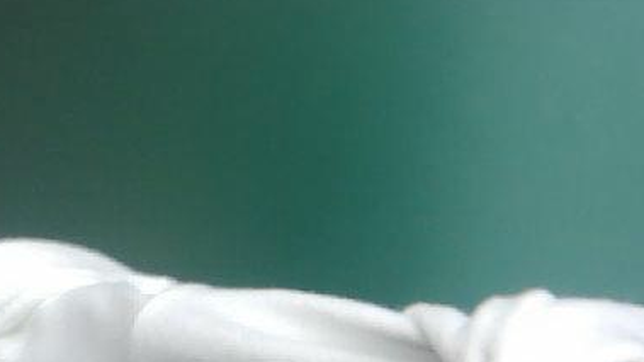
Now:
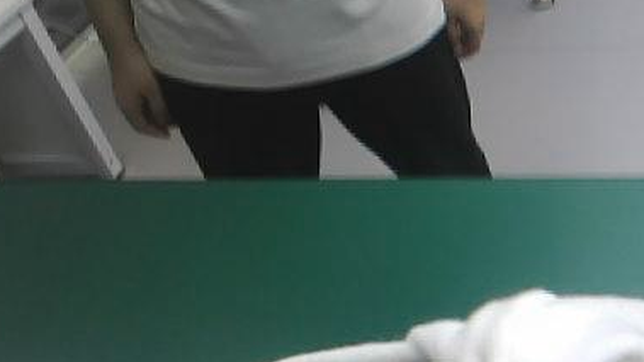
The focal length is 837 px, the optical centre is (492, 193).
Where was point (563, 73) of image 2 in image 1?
out of view
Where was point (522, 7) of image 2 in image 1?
out of view
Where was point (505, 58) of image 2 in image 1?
out of view
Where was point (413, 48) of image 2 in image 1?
out of view
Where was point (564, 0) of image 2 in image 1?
out of view
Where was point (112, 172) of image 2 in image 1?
out of view
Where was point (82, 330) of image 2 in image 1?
out of view
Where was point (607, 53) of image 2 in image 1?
out of view
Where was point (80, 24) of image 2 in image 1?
out of view
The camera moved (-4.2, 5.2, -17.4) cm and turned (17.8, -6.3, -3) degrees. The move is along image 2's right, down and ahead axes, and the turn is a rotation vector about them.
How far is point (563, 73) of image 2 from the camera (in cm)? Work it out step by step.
Same point in image 1: out of view, so can't triangulate
Depth by eye: about 246.2 cm
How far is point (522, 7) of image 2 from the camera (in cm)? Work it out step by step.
Same point in image 1: out of view, so can't triangulate
Depth by eye: about 280.6 cm
